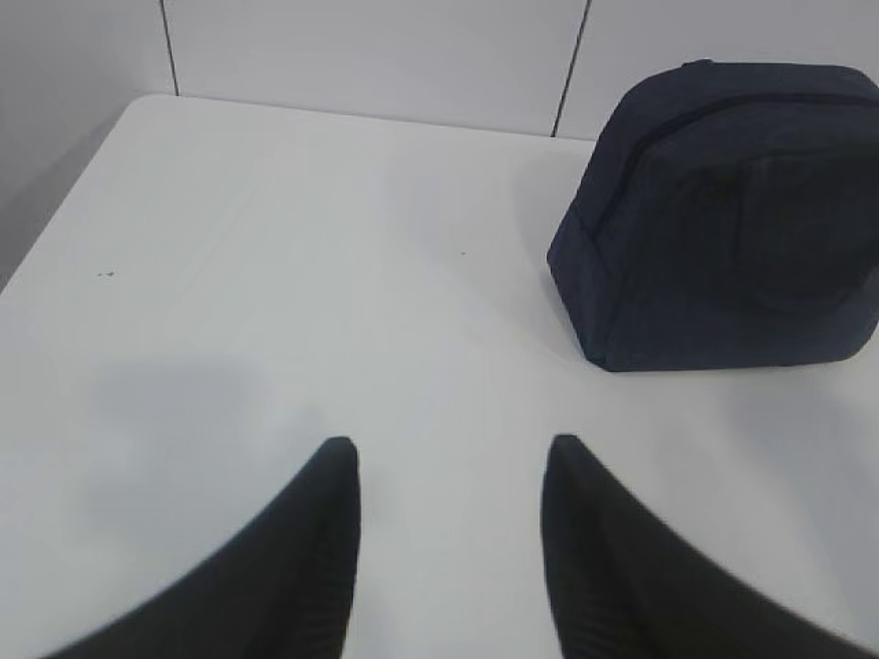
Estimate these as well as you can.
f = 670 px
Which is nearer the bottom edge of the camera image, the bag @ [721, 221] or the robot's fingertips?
the robot's fingertips
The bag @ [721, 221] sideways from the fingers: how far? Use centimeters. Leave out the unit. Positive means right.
+14.8
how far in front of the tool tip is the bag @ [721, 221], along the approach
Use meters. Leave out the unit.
0.258
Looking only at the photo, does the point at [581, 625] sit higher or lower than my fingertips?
lower
